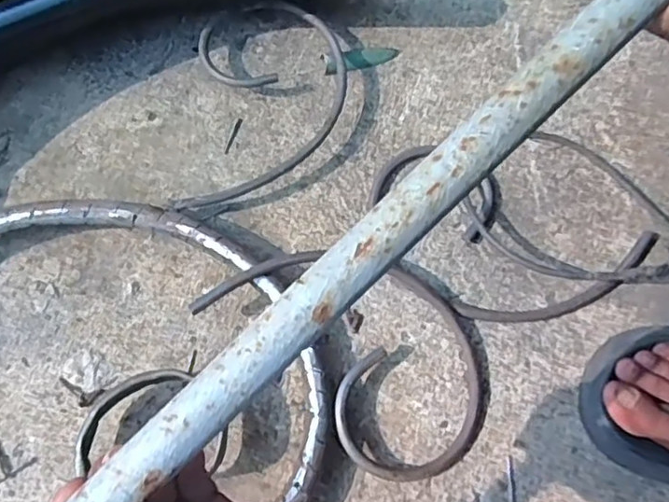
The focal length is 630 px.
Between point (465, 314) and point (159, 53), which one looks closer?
point (465, 314)

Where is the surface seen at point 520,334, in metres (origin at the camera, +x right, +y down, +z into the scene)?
(0.145, 0.064, 0.526)

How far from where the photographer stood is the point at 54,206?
486mm

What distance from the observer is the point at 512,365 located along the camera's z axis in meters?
0.52

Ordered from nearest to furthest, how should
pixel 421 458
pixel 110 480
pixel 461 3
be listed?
pixel 110 480 < pixel 421 458 < pixel 461 3

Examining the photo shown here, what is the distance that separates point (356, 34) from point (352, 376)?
323 millimetres

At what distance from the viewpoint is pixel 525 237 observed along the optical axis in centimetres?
54.9

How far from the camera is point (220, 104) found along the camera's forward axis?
56.0cm

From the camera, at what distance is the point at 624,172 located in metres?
0.57

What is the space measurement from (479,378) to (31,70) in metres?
0.48

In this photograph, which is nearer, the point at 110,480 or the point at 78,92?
the point at 110,480

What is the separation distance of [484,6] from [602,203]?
0.728ft

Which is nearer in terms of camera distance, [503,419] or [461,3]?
[503,419]

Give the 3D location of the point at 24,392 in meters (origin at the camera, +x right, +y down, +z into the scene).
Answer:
(-0.240, 0.109, 0.476)

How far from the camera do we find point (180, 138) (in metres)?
0.55

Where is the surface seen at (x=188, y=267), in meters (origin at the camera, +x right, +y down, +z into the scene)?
(-0.122, 0.013, 0.514)

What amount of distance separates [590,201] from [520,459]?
0.23m

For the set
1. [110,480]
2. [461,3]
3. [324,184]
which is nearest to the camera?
[110,480]

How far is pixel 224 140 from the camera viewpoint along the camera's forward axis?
0.55m

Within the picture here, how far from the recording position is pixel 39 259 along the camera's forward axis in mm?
505

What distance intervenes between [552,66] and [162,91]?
41.6cm

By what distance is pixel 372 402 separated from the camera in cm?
49.9

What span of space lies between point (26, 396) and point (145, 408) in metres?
0.09
